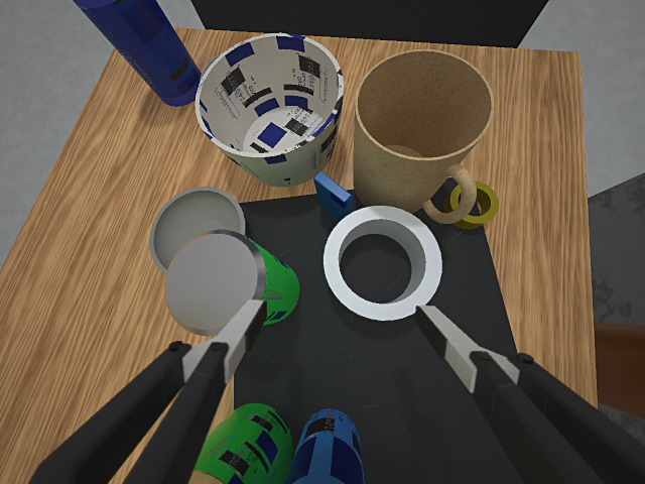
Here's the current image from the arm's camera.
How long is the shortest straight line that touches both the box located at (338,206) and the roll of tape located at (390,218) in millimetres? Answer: 5
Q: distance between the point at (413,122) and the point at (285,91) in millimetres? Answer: 163
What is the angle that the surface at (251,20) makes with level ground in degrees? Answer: 90
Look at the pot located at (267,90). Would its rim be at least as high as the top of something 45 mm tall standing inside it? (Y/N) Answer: Y.
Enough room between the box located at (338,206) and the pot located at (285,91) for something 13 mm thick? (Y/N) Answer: Y.
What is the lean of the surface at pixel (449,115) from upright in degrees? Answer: 1
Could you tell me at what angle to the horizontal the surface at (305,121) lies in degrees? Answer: 0
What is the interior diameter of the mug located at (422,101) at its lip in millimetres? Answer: 93
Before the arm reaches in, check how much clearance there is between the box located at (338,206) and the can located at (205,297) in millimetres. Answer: 75
